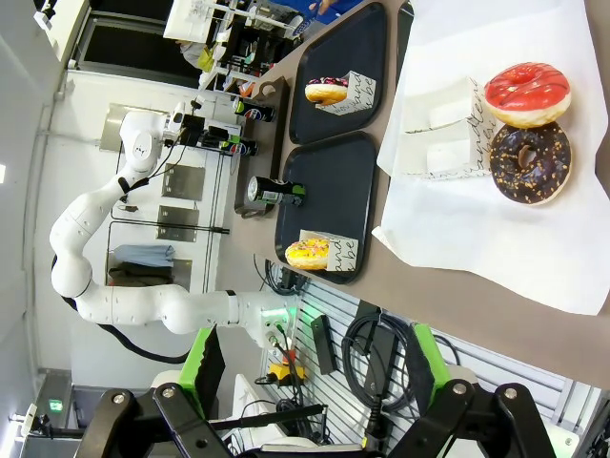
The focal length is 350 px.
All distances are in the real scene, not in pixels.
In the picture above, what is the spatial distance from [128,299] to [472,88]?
92.0cm

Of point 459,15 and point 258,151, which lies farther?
point 258,151

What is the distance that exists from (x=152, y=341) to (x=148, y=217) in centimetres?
159.8

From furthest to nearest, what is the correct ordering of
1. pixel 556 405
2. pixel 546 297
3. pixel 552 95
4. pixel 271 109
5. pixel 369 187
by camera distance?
pixel 271 109 > pixel 369 187 > pixel 556 405 > pixel 546 297 > pixel 552 95

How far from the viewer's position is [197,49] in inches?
114.85

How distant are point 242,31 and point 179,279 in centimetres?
310.0

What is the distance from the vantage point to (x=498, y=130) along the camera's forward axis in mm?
322

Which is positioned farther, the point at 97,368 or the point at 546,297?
the point at 97,368

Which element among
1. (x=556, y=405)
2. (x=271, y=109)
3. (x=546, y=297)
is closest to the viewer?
(x=546, y=297)

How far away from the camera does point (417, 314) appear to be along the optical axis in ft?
1.414

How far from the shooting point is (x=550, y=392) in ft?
1.084

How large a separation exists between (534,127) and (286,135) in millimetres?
665

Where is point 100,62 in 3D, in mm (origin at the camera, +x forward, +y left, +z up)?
(3716, 2812, 2373)

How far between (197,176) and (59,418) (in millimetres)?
3674

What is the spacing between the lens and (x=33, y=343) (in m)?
3.442

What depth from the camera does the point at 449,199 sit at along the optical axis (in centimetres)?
38.5

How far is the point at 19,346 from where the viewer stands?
297.6 cm

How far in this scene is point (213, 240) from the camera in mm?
4478

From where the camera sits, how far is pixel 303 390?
3.096 feet

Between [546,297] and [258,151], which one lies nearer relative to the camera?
[546,297]

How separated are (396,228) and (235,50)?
324.1cm

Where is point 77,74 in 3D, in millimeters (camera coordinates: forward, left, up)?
(3514, 3028, 2135)

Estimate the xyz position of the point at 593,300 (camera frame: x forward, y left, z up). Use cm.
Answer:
(22.7, -25.7, -5.7)
